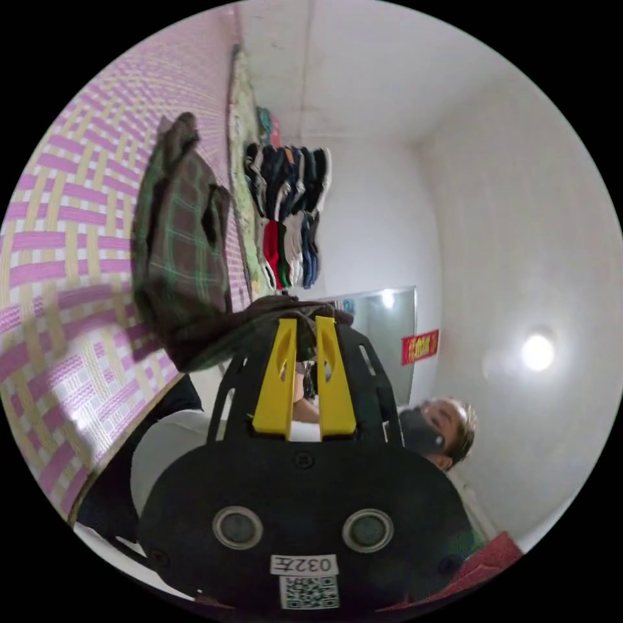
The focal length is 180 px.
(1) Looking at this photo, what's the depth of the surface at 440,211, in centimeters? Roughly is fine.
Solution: 183 centimeters
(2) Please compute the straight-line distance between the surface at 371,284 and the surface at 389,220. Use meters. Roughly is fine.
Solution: 0.83 meters
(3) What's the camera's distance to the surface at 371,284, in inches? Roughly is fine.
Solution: 84 inches
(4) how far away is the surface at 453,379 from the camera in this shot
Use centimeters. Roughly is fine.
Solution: 204 centimeters
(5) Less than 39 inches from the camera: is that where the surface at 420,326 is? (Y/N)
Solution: N
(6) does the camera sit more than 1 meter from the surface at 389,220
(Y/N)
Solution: Y
